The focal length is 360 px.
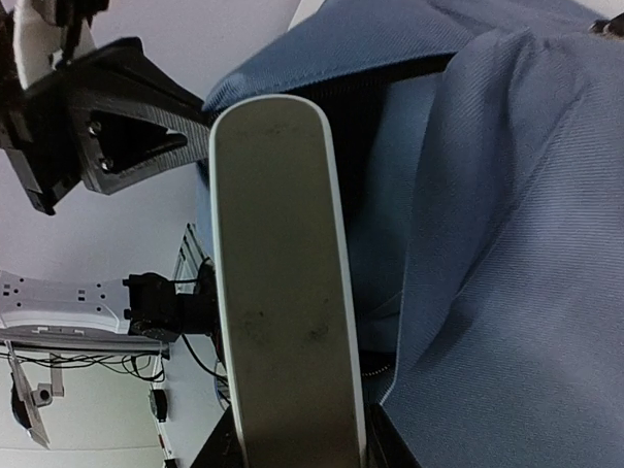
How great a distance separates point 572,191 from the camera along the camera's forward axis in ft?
0.38

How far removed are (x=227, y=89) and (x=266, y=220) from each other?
0.08 meters

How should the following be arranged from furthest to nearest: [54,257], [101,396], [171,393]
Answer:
[101,396] > [171,393] > [54,257]

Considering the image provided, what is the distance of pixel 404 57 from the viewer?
11.9cm

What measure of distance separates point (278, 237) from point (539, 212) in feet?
0.37

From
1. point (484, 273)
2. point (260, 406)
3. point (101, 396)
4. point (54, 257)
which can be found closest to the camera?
point (260, 406)

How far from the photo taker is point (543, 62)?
0.382 feet

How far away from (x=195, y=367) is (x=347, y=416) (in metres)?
0.61

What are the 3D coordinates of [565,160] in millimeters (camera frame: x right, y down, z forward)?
(103, -30, 117)

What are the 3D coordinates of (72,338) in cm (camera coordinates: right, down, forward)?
(-49.8, 21.6, 60.3)

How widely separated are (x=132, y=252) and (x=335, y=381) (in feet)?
2.10

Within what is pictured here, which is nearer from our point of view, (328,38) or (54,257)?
(328,38)

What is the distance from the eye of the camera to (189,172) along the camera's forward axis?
23.53 inches

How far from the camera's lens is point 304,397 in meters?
0.08

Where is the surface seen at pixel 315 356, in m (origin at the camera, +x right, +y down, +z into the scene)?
(0.001, 0.028, 0.078)

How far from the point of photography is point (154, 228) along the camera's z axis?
0.62m

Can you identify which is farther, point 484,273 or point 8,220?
point 8,220

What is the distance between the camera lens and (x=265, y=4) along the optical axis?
1.659 feet

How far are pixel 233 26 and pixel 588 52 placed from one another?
0.53 metres

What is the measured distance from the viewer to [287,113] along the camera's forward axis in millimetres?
86

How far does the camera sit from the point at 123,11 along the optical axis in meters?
0.41

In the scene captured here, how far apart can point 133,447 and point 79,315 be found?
60.91 inches

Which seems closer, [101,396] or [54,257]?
[54,257]
